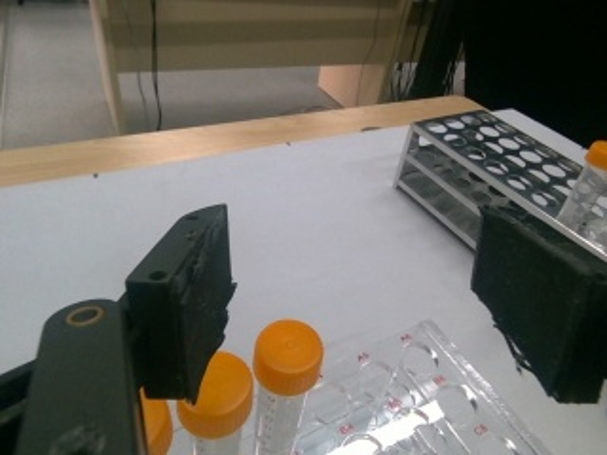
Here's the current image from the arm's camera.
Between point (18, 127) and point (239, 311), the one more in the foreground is point (239, 311).
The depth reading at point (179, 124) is 1872 mm.
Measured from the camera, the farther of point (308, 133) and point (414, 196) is point (308, 133).
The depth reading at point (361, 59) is 1758 mm.
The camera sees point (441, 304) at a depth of 308 mm.
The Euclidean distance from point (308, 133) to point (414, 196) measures 194 mm.
